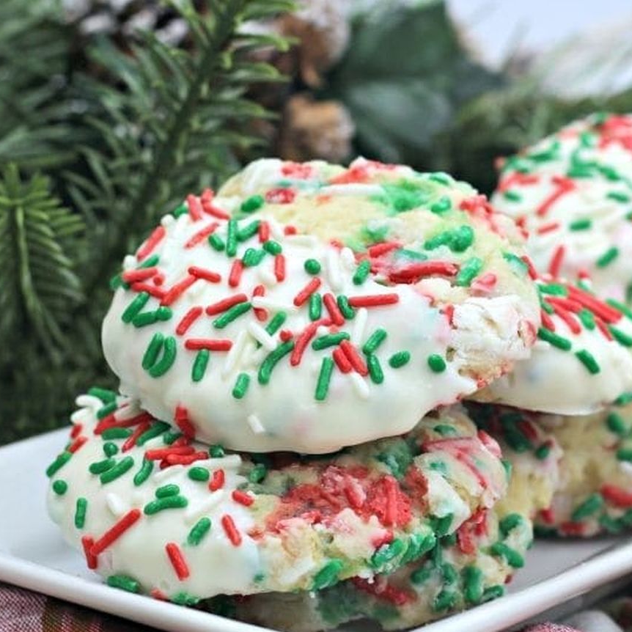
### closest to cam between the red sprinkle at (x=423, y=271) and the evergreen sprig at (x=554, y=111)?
red sprinkle

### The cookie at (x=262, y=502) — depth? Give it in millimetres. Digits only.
287

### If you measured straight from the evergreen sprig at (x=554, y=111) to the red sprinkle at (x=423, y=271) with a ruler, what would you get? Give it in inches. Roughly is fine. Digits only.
7

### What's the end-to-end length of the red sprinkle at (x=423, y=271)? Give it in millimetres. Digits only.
11

